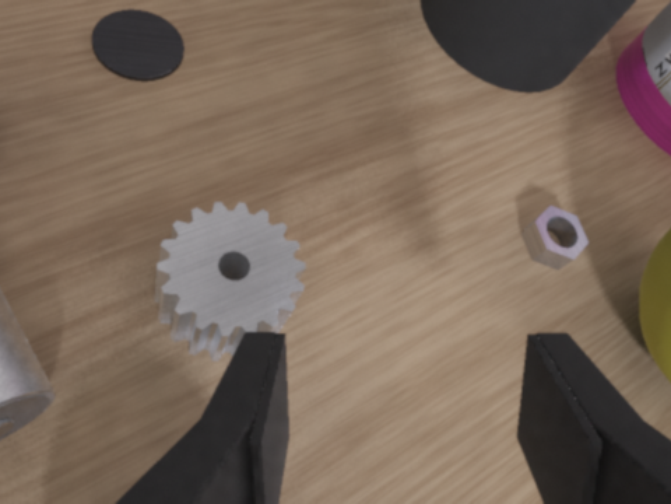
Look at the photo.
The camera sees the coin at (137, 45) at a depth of 178 mm.
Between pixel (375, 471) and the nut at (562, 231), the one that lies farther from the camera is the nut at (562, 231).
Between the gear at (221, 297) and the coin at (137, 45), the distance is 88 mm.
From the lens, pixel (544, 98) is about 222 mm away.
